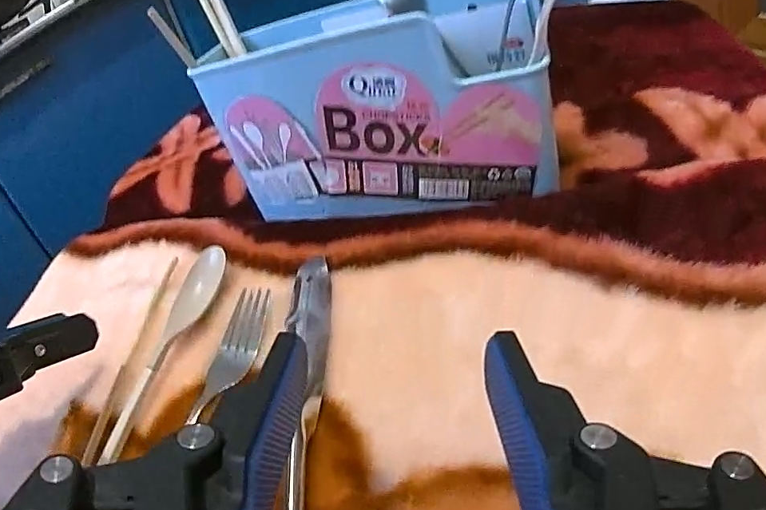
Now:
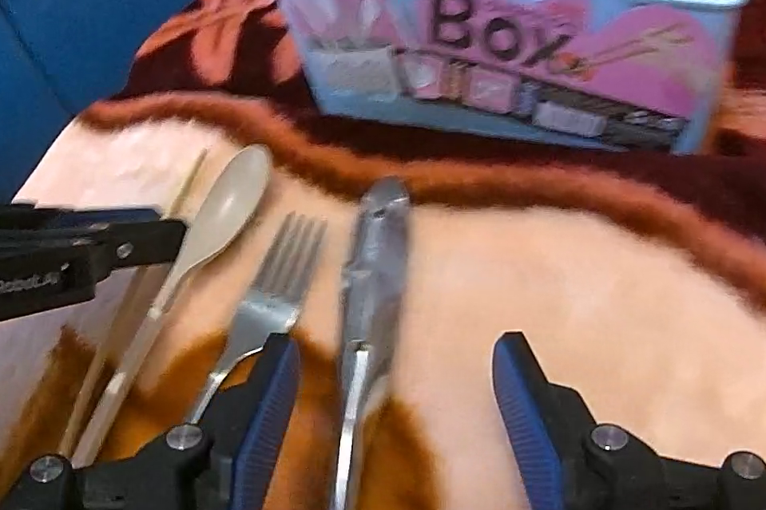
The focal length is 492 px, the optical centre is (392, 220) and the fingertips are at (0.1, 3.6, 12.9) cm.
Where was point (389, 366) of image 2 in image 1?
[322, 379]
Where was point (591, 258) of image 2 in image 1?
[466, 281]
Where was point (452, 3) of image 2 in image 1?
[339, 118]
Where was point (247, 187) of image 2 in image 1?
[209, 275]
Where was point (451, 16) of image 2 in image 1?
[340, 127]
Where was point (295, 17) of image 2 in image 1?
[234, 148]
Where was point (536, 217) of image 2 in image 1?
[423, 261]
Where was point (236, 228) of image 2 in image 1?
[204, 306]
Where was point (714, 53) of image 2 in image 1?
[534, 108]
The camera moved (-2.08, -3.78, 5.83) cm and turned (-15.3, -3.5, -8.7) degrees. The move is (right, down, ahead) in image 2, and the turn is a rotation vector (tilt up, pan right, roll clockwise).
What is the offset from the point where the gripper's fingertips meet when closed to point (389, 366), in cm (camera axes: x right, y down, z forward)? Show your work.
In image 1: (322, 379)
Lens distortion: small
Corrected for the turn = (322, 379) rotated by (15.3, 3.5, 8.7) degrees = (343, 233)
Shift in y = 233 − 366 = -133 px
Pixels from centre = 233 − 220 = 13 px
Depth = (focal length × move down − pixels from centre × move ahead) ÷ shift = (492 × (-3.78) − 13 × 5.83) ÷ (-133) = (-1859.76 − 75.79) ÷ (-133) = -1935.55 ÷ (-133) = 14.6 cm
Right of the camera ≈ -0.1 cm
Down from the camera ≈ 4.5 cm
From the fingertips = (right, down, depth) − fingertips = (-0.1, 4.5, 14.6) − (0.1, 3.6, 12.9) = (-0.2, 0.9, 1.7) cm
Would closing now pinch that exact spot? maybe
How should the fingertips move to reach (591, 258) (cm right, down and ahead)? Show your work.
In image 1: (466, 281)
Lens distortion: small
Corrected for the turn = (466, 281) rotated by (15.3, 3.5, 8.7) degrees = (497, 162)
Shift in y = 162 − 258 = -96 px
Pixels from centre = 162 − 220 = -58 px
Depth = (focal length × move down − pixels from centre × move ahead) ÷ shift = (492 × (-3.78) − (-58) × 5.83) ÷ (-96) = (-1859.76 − (-338.14)) ÷ (-96) = -1521.62 ÷ (-96) = 15.9 cm
Right of the camera ≈ 6.8 cm
Down from the camera ≈ 1.3 cm
From the fingertips = (right, down, depth) − fingertips = (6.8, 1.3, 15.9) − (0.1, 3.6, 12.9) = (6.7, -2.3, 3.0) cm
Would closing now pinch that exact spot? no
